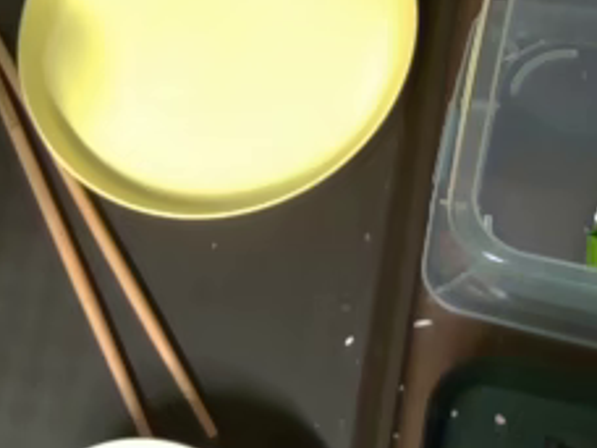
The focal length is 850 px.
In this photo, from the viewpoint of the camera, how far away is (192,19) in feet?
1.351

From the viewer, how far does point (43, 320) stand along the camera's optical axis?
0.385 m

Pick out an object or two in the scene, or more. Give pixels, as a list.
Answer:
- clear tub (496, 121)

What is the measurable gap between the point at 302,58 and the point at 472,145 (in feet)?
0.440

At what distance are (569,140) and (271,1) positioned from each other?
14.4 cm

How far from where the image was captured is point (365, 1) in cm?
40.5

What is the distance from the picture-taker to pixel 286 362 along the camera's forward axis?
0.373 metres

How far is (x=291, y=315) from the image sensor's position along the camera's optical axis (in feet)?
1.240

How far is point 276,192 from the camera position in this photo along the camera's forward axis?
0.383m

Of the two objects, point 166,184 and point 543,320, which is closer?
point 543,320

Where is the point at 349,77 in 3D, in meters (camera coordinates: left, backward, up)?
(-0.021, -0.398, 0.066)

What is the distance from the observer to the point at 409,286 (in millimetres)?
377

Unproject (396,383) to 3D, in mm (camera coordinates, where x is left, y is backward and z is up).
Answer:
(-37, -368, -65)

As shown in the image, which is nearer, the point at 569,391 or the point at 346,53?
the point at 569,391

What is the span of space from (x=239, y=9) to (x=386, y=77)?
0.078 meters

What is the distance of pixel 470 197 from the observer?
0.966 ft

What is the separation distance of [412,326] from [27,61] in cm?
21.5
